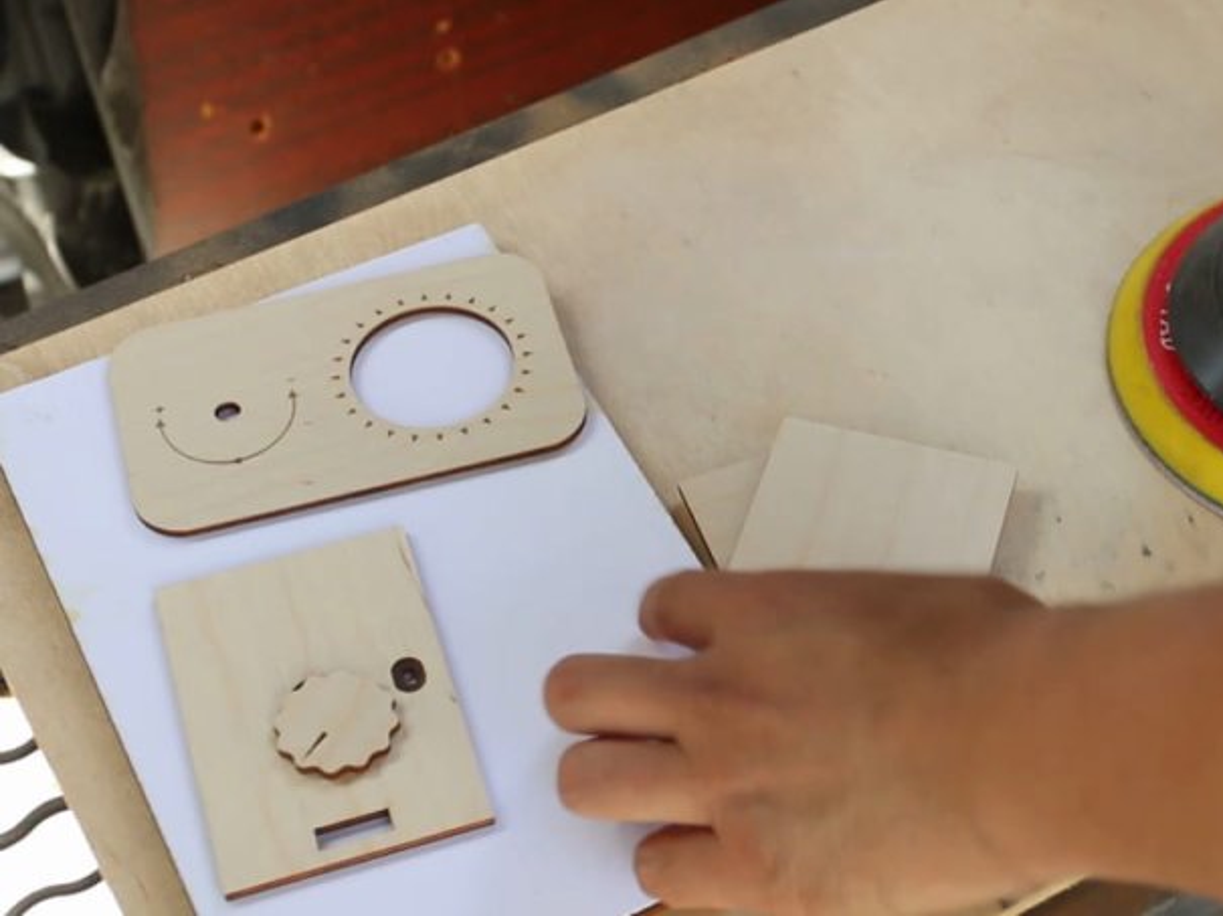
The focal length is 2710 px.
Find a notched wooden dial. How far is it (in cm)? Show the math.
Location: (336, 724)
Opposite edges: (275, 737), (397, 708)
Size in pixels = √((397 − 275)² + (737 − 708)²) = 125 px
Physical size ≈ 3.8 cm
Depth = focal length × physical size ÷ size in pixels = 2710 × 3.8 ÷ 125 = 82.4 cm
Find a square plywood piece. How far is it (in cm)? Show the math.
Location: (304, 733)
Opposite edges: (279, 559), (356, 862)
Size in pixels = √((356 − 279)² + (862 − 559)²) = 313 px
Physical size ≈ 9.6 cm
Depth = focal length × physical size ÷ size in pixels = 2710 × 9.6 ÷ 313 = 83.1 cm
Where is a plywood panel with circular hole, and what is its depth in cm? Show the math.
Location: (310, 403)
Opposite edges: (120, 439), (565, 346)
Size in pixels = √((565 − 120)² + (439 − 346)²) = 455 px
Physical size ≈ 15.3 cm
Depth = focal length × physical size ÷ size in pixels = 2710 × 15.3 ÷ 455 = 91.1 cm
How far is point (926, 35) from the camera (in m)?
1.050
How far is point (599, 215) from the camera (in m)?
0.989
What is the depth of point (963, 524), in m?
0.878
